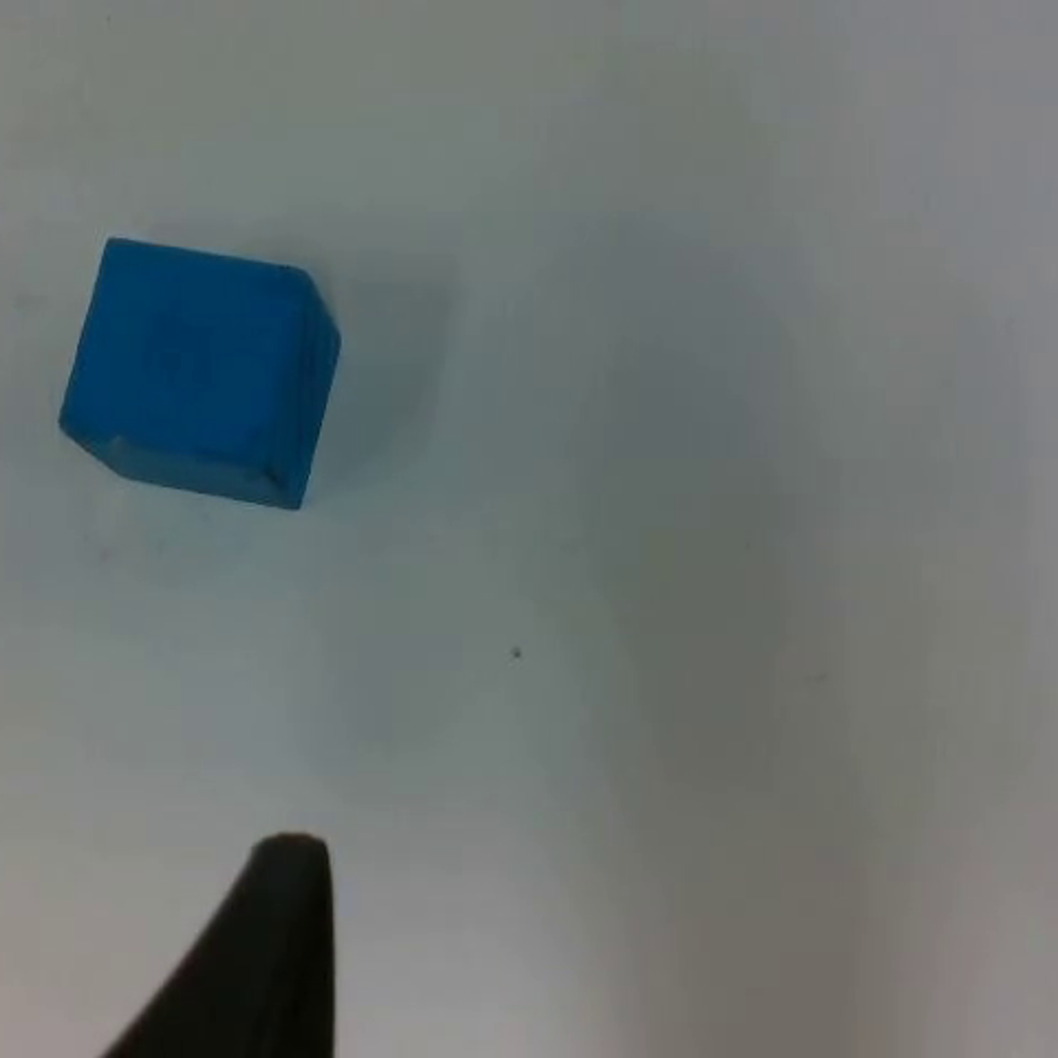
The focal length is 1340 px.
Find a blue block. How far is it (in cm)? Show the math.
Pixel: (208, 353)
Endpoints: (80, 341), (325, 400)
Size in pixels = sqrt((325 - 80)^2 + (400 - 341)^2) = 252 px
Actual size: about 6.4 cm
Distance from the camera = focal length * actual size / size in pixels = 1340 * 6.4 / 252 = 34.0 cm
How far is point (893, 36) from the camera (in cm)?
35.8
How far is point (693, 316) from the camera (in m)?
0.352
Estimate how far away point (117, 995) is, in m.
0.338
